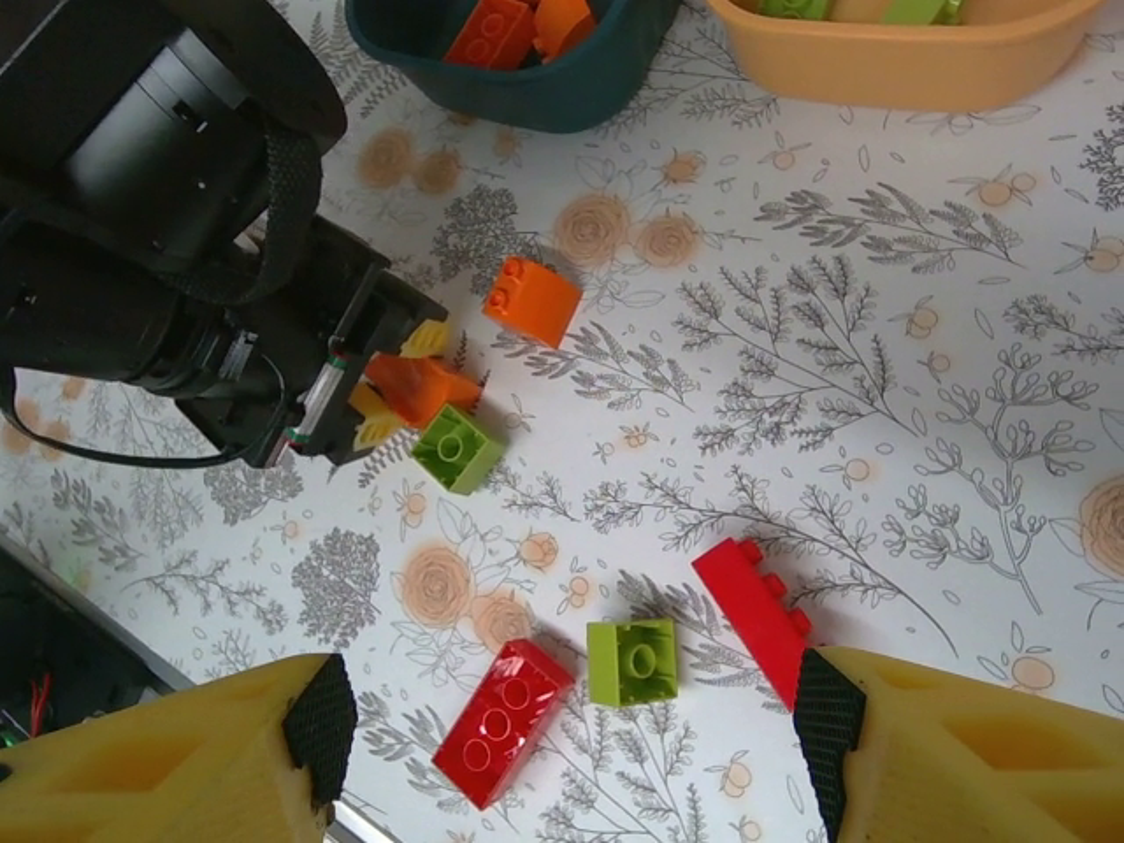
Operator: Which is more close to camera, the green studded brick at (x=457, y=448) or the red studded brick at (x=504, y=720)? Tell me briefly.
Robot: The red studded brick sits closer.
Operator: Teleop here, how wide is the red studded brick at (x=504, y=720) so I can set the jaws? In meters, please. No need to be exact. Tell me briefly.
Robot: About 0.03 metres across.
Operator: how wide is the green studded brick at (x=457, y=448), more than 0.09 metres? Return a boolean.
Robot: false
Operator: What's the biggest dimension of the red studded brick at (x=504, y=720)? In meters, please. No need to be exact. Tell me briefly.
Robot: 0.07 metres end to end.
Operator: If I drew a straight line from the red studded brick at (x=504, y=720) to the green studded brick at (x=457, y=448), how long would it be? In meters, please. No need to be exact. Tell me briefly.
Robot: approx 0.13 metres
